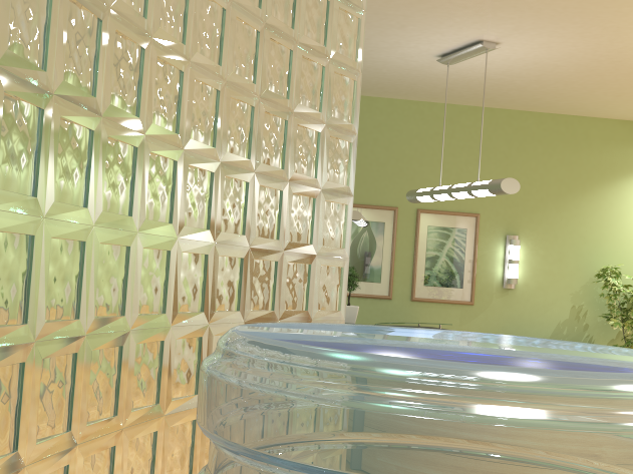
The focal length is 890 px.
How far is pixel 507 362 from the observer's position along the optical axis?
0.40m

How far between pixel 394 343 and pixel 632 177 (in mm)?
10185

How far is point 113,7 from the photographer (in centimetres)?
165

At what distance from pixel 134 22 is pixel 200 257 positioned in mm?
605

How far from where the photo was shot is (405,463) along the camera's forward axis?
0.37 m

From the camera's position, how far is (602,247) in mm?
9947

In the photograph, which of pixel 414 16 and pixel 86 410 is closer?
pixel 86 410

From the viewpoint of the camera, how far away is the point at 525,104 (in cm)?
955

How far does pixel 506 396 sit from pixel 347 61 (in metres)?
2.52

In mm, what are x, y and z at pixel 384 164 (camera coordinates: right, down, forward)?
(733, -777, 9636)

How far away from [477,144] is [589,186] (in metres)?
1.35

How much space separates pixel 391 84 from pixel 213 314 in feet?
23.3

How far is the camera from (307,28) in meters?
2.61

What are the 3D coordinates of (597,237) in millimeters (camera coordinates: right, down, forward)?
(3104, 2, 9941)

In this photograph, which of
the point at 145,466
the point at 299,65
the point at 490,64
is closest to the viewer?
the point at 145,466

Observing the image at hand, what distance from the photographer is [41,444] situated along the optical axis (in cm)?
145

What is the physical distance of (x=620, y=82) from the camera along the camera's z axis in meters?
8.30

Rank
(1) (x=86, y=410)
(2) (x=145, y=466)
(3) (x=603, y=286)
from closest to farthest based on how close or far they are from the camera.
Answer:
1. (1) (x=86, y=410)
2. (2) (x=145, y=466)
3. (3) (x=603, y=286)

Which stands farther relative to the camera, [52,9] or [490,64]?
[490,64]

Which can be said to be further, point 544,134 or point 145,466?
point 544,134

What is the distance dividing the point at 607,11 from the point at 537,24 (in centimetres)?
56

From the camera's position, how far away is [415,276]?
9.62 m

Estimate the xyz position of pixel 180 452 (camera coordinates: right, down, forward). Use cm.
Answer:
(-32, 51, 207)
